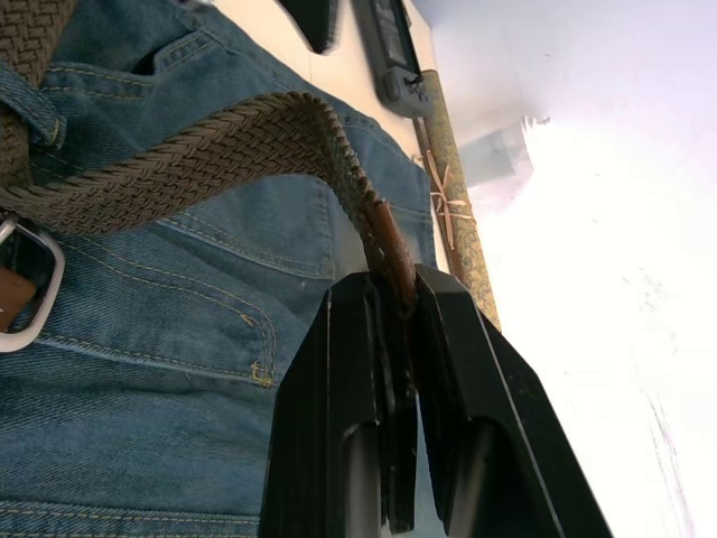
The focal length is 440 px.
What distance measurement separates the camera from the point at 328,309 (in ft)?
0.238

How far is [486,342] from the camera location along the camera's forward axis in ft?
0.217

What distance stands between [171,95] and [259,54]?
4.65 inches

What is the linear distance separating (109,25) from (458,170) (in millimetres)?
606

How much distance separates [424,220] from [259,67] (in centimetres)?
33.2

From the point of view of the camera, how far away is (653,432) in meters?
0.683

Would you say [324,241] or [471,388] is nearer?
[471,388]

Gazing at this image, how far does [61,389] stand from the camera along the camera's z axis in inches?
6.73

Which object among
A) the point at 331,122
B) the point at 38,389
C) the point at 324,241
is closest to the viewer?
the point at 331,122

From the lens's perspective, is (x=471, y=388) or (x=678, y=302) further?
(x=678, y=302)

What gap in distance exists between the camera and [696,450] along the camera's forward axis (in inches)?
25.72

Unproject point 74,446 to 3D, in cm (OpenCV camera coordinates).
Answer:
(-11.1, 7.2, 17.0)

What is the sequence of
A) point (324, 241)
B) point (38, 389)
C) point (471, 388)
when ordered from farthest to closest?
point (324, 241)
point (38, 389)
point (471, 388)

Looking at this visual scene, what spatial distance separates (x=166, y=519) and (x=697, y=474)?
0.771m

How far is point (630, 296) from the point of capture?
72.4cm

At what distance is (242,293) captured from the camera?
0.279 m

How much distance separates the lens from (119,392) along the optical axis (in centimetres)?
19.1

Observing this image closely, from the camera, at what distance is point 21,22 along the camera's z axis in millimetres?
156

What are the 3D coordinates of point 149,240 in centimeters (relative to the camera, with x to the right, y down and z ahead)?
(-10.5, -1.2, 22.2)

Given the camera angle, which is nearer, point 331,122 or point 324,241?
point 331,122

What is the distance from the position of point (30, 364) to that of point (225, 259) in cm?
12.4

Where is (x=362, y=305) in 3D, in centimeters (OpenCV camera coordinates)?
(0.1, 0.7, 7.3)

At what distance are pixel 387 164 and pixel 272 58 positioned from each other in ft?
0.673
